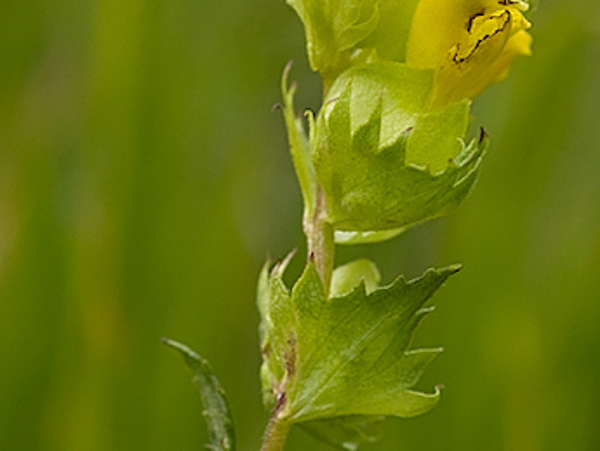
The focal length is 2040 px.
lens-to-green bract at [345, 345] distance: 6.8 in.
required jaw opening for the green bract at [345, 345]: 0.6 in.
